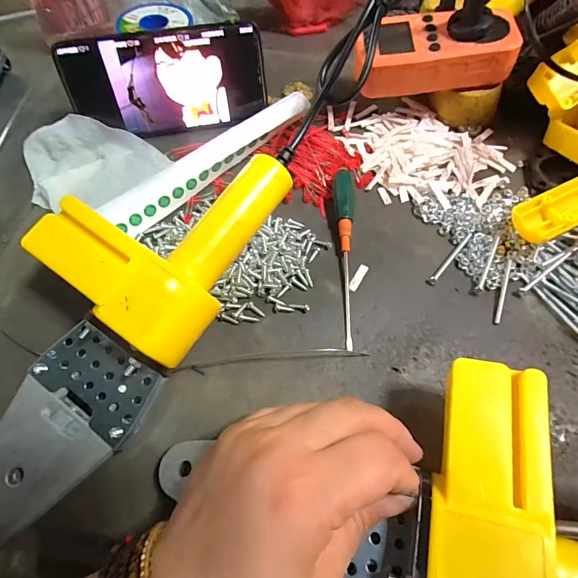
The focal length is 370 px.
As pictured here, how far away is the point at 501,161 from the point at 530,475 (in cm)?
26.6

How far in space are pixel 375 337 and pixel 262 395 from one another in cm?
8.5

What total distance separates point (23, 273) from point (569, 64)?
0.464 m

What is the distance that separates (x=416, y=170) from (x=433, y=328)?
5.78 inches

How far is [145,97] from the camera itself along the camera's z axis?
1.068 feet

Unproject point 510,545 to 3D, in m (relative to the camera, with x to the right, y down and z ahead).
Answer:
(0.090, 0.104, 0.152)

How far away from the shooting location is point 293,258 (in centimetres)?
27.7

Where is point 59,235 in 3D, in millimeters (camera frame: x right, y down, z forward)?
(-134, -31, 217)

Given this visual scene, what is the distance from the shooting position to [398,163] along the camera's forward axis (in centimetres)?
32.4

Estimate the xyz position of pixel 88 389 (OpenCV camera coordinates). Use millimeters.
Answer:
(-113, 56, 209)

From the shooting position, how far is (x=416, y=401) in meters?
0.231

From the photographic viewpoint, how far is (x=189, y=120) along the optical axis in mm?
342

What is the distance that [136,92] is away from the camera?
1.055 ft

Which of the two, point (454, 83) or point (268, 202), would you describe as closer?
point (268, 202)

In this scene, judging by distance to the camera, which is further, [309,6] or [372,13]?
[309,6]

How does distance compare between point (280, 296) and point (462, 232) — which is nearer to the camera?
point (280, 296)

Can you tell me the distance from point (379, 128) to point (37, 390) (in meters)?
0.338

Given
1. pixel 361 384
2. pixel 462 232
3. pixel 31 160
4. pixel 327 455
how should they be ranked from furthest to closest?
1. pixel 31 160
2. pixel 462 232
3. pixel 361 384
4. pixel 327 455

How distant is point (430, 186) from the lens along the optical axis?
31.1 centimetres

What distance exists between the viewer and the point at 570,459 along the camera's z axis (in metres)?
0.213

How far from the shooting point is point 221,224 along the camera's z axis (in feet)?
0.757

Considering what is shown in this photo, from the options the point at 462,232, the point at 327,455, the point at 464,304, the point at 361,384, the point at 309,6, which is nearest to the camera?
the point at 327,455

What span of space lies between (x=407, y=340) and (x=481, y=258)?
8.9 cm
